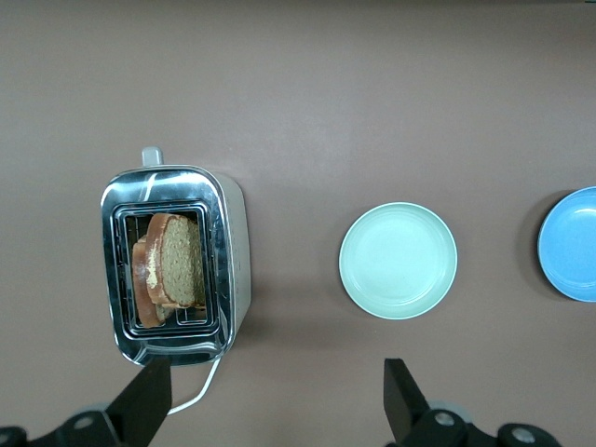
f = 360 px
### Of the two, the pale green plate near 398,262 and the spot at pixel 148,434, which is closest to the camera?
The spot at pixel 148,434 is closest.

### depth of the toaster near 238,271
48.8 cm or so.

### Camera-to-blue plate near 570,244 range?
Depth: 61.9 cm.

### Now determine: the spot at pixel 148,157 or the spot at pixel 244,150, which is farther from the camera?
My answer is the spot at pixel 244,150.

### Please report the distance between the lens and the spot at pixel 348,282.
Maybe 61.1 cm.

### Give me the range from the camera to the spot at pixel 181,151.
It's roughly 60.6 cm from the lens.

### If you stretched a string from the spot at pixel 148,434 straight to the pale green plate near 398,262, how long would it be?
Estimated: 54.0 cm.

